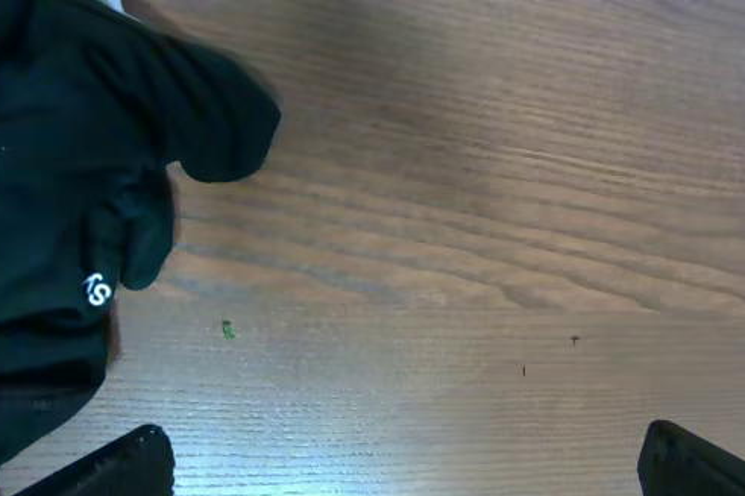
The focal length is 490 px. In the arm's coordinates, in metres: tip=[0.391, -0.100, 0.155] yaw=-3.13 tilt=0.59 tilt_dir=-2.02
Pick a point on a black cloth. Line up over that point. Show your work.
Black cloth: at (64, 99)
Spot straight below the gripper: (303, 359)
Error right in the picture ≈ -0.092 m
Error up in the picture ≈ 0.099 m
Picture right, in the arm's axes = (cos(yaw), sin(yaw)) = (cos(-3.13), sin(-3.13)) = (-1.000, -0.012)
Picture up, in the arm's axes = (-sin(yaw), cos(yaw)) = (0.012, -1.000)
Move = error right × picture right + error up × picture up = -0.092 × (-1.000, -0.012) + 0.099 × (0.012, -1.000) = (0.093, -0.098) m
Goal = tip + move = (0.391, -0.100) + (0.093, -0.098) = (0.484, -0.198) m
Distance to move = √(0.093² + (-0.098)²) = 0.135 m
Lined up already (within 0.02 m)? 0.135 ≥ 0.02, so no
